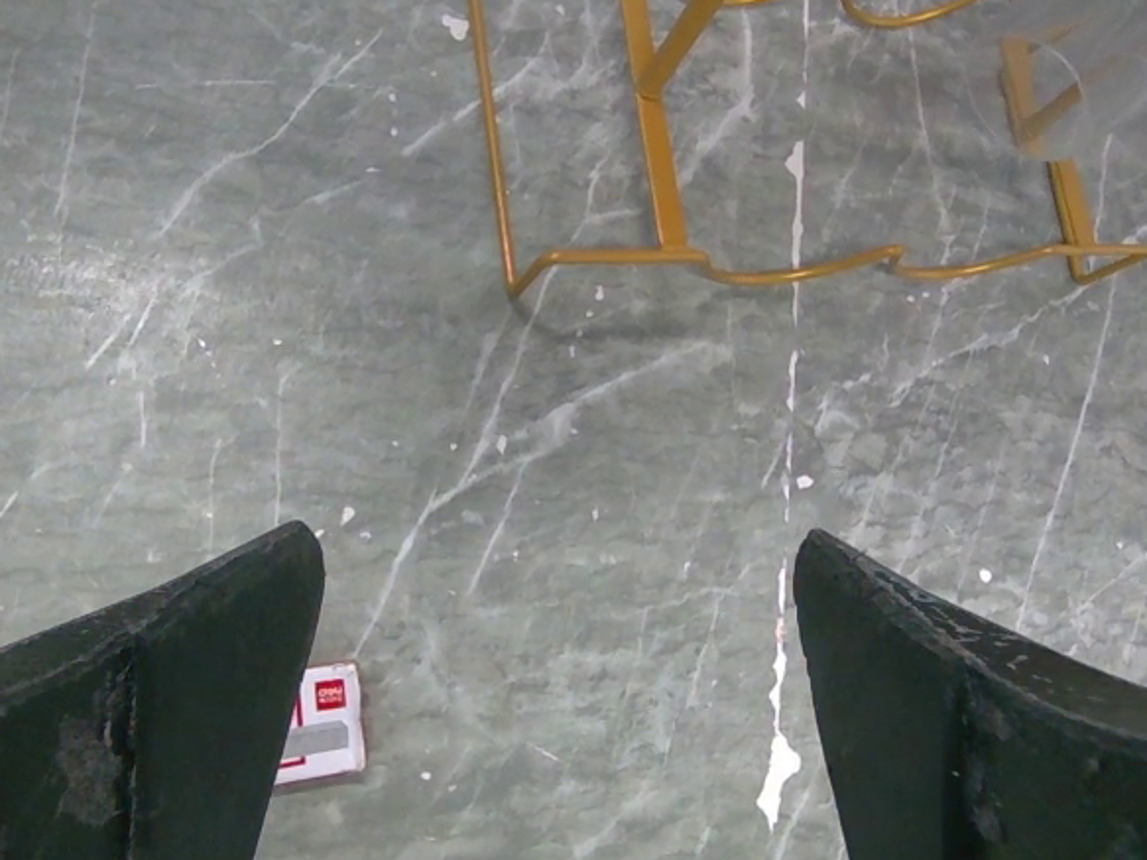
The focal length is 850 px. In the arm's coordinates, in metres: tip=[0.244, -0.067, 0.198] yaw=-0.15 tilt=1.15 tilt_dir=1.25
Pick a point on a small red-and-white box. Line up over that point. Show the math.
Small red-and-white box: at (323, 740)
Going straight down, the gripper lands at: (396, 590)
Gap right in the image ~ -0.024 m
Gap up in the image ~ -0.052 m
Image right, in the arm's axes = (cos(yaw), sin(yaw)) = (cos(-0.15), sin(-0.15)) = (0.989, -0.149)
Image up, in the arm's axes = (-sin(yaw), cos(yaw)) = (0.149, 0.989)
Move = gap right * image right + gap up * image up = -0.024 * (0.989, -0.149) + (-0.052) * (0.149, 0.989) = (-0.031, -0.048) m
New position = tip + move = (0.244, -0.067) + (-0.031, -0.048) = (0.213, -0.115) m
Distance to move = sqrt((-0.031)**2 + (-0.048)**2) = 0.057 m
Lined up already (within 0.02 m)? 0.057 >= 0.02, so no
